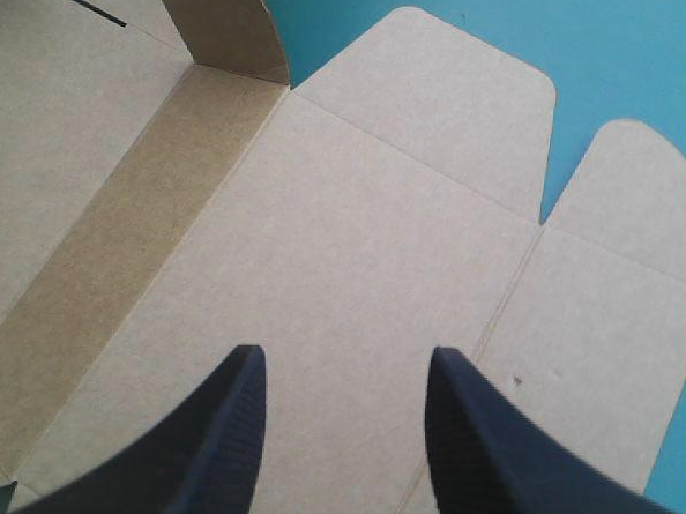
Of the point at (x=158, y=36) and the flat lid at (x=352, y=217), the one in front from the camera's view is the flat lid at (x=352, y=217).
